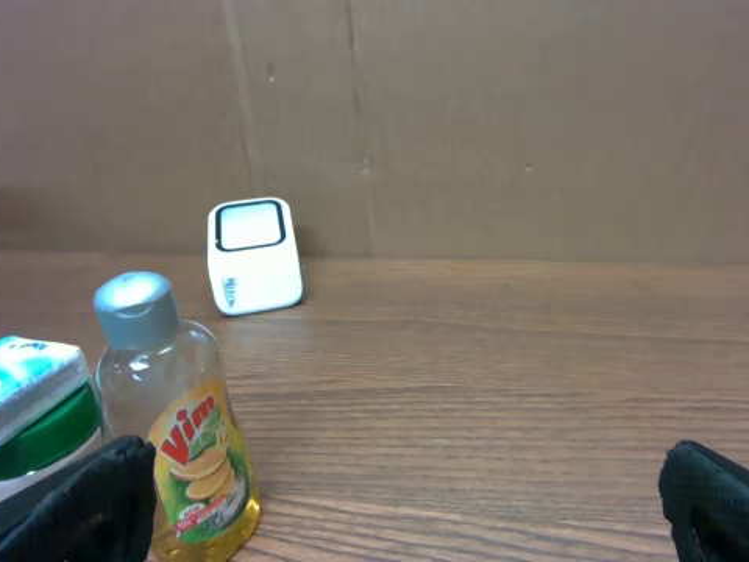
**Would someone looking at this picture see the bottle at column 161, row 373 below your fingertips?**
no

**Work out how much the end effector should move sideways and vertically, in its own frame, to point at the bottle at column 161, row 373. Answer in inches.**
4.7 in to the left and 2.5 in down

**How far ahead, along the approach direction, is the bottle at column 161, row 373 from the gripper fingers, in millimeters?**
119 mm

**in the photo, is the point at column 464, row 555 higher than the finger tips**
no

